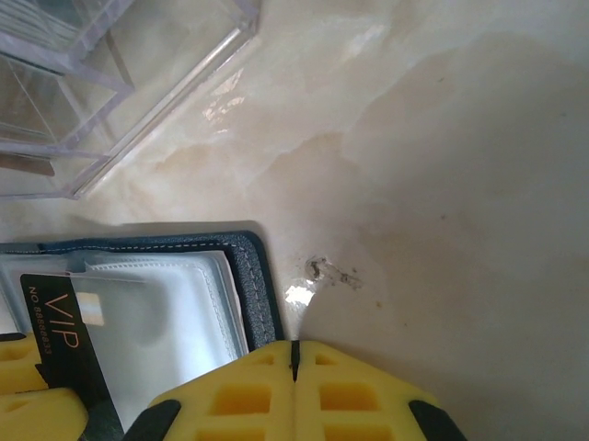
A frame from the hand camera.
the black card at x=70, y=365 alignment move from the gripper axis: 81 millimeters left / 29 millimeters down
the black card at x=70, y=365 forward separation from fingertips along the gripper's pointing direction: 25 millimeters
